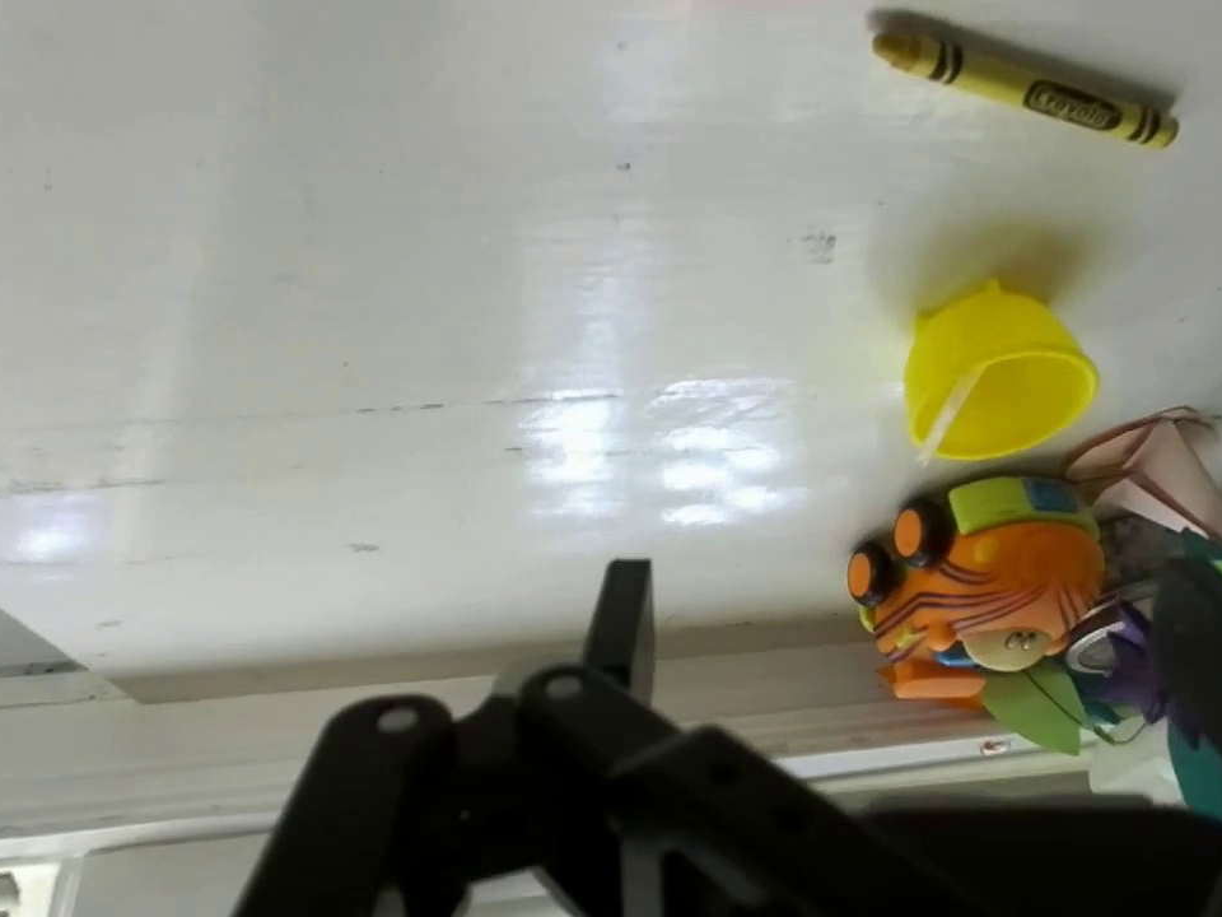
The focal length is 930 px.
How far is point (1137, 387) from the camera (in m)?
0.355
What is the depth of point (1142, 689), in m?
0.317
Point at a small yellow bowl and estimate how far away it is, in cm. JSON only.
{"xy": [994, 335], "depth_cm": 27.0}
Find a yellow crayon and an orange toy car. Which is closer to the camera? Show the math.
Yellow crayon: at (932, 59), depth ~ 20.9 cm
Orange toy car: at (976, 590), depth ~ 38.8 cm
Compare the depths: 20.9 < 38.8
Closer to the camera: yellow crayon
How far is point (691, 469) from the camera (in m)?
0.367
